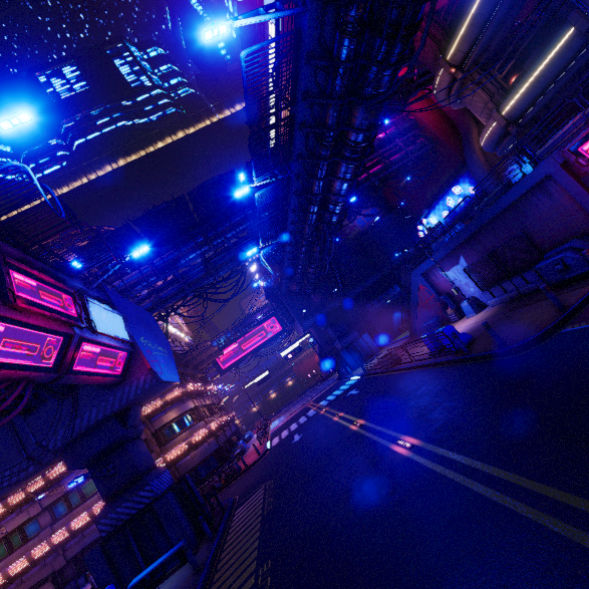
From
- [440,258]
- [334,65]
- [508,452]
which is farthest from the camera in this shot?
[440,258]

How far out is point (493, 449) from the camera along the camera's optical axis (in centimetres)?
700

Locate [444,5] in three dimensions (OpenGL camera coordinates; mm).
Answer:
(8777, 16934, -18441)

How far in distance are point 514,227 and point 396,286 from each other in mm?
24909

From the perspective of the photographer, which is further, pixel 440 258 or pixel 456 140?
pixel 456 140

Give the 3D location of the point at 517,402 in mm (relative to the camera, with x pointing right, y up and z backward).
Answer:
(5661, -2749, -8017)

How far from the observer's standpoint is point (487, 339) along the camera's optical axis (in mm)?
13788

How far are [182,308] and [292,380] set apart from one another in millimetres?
33766

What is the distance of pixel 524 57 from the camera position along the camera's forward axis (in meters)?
16.5

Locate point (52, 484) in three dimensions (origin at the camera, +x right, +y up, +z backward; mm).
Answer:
(-21126, -16594, -28841)

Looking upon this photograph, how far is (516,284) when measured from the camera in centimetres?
1666

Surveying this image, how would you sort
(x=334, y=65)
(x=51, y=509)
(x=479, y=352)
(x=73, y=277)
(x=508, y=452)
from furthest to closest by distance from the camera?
(x=51, y=509), (x=73, y=277), (x=479, y=352), (x=334, y=65), (x=508, y=452)

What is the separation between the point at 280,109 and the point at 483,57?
13792mm

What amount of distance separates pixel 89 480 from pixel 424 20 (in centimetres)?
4341

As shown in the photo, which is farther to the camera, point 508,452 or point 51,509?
point 51,509

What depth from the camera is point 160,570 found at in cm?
1442

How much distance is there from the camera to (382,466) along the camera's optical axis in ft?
32.7

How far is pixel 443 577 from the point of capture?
497cm

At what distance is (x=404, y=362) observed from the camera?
20936mm

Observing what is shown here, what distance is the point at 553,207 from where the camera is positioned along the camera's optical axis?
1346cm

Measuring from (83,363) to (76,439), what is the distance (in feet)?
20.2

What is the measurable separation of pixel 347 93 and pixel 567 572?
47.1ft

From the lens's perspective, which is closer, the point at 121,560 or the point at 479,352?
the point at 479,352
